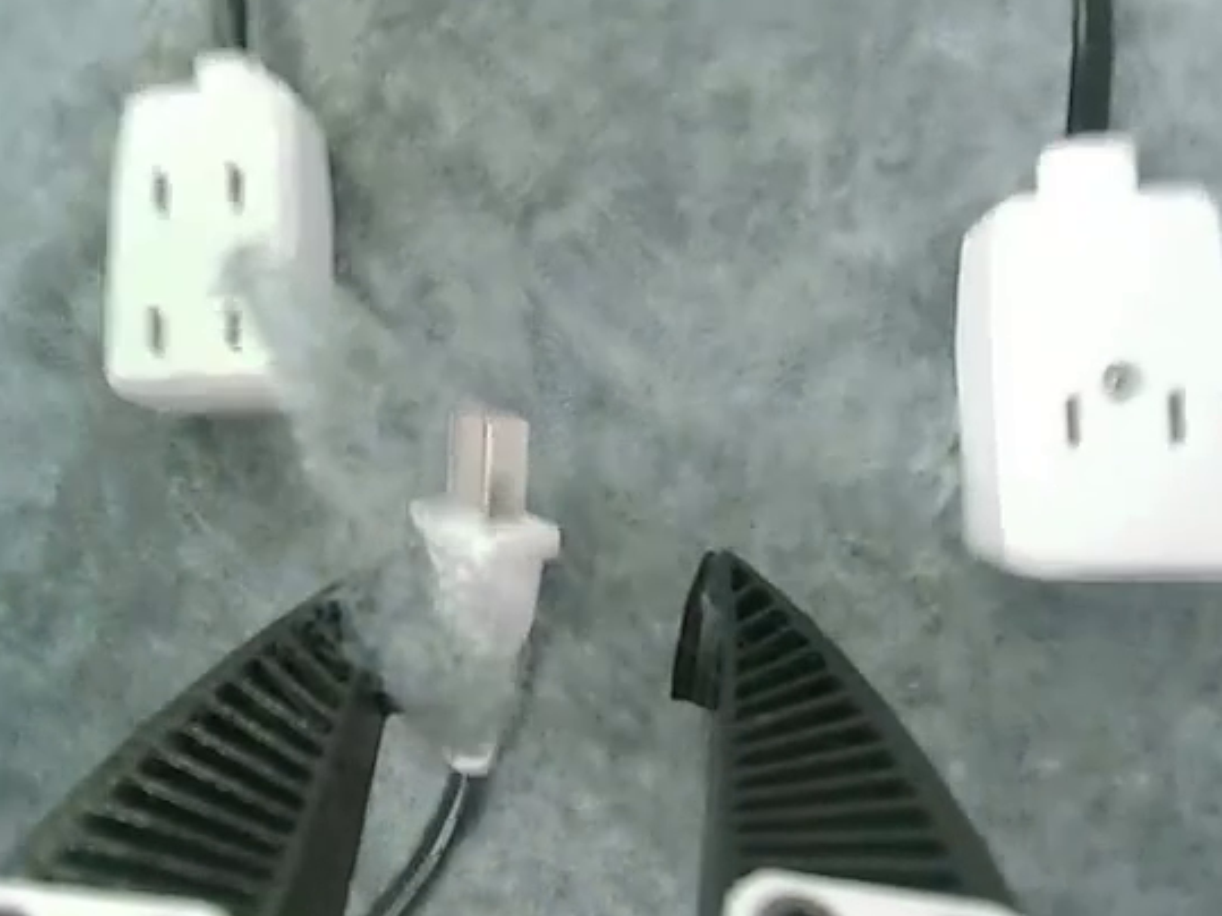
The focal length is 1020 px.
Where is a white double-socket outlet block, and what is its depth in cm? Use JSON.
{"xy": [211, 250], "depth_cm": 15.2}
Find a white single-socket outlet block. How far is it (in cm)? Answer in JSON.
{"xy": [1093, 386], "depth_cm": 12.6}
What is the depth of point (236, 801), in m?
0.092
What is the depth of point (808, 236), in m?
0.156
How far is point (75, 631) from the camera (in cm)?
16.7
